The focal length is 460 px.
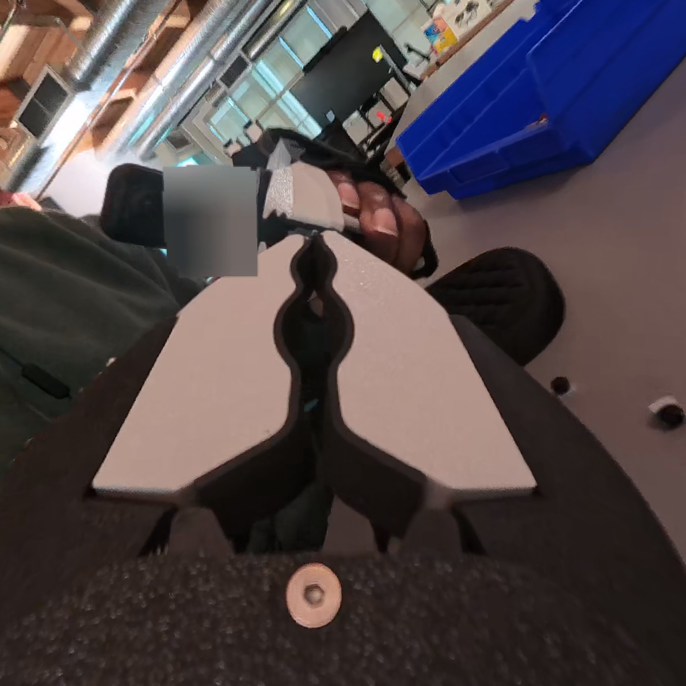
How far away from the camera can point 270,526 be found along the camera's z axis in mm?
269

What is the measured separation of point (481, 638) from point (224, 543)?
30 millimetres

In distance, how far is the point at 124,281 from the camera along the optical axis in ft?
1.170

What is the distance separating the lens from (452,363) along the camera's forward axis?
0.285 ft

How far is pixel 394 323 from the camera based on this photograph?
9.4 centimetres

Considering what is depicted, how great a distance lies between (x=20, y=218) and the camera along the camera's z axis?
1.087 feet

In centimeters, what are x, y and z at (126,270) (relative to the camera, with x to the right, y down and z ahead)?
(-17.6, -6.1, 35.8)

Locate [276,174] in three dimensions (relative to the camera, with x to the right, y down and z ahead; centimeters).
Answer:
(-3.4, -8.6, 22.0)

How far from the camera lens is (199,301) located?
0.319 feet

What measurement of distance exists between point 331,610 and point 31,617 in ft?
0.102

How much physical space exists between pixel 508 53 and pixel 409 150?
0.189m

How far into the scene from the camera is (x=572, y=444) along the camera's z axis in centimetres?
7.6

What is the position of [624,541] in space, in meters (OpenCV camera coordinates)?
(0.035, 0.024, 0.065)

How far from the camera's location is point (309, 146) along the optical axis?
22.0 centimetres

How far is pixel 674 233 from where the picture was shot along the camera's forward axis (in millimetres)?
244

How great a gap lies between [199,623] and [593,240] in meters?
0.306
